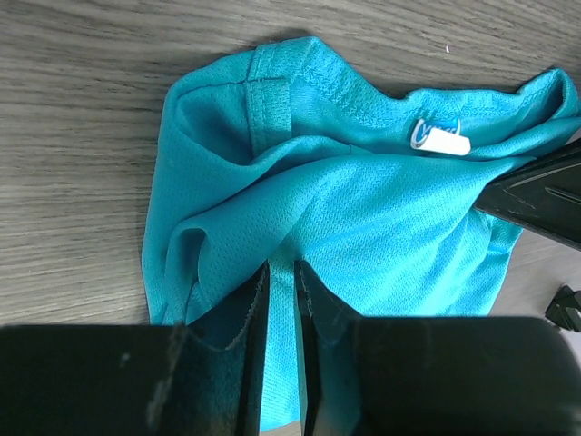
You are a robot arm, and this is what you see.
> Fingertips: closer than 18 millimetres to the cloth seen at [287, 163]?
No.
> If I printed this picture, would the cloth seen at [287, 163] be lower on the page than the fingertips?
No.
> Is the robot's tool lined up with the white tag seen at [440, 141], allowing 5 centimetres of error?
No.
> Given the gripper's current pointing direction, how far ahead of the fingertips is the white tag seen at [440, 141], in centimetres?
4.2 centimetres forward.
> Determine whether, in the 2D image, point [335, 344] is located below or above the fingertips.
Below.
